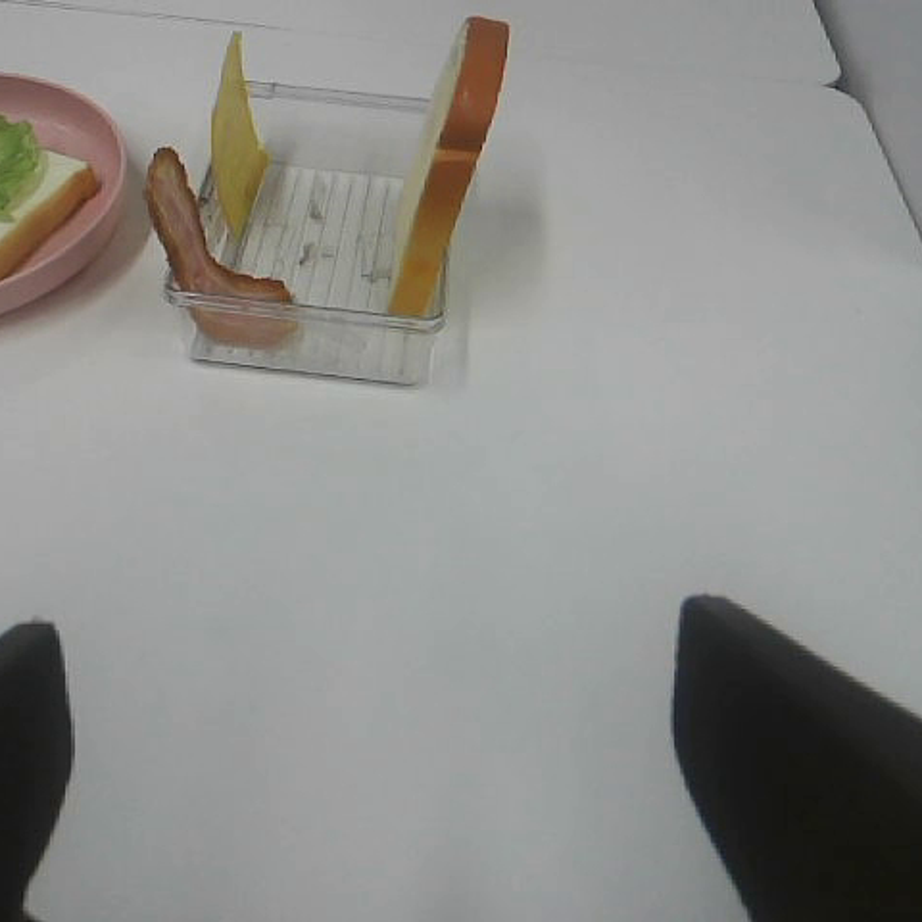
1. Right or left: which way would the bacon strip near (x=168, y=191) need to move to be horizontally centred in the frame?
Right.
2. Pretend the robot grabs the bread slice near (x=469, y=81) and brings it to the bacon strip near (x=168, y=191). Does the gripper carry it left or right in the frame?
Left.
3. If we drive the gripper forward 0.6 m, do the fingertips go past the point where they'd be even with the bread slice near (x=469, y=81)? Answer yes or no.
Yes.
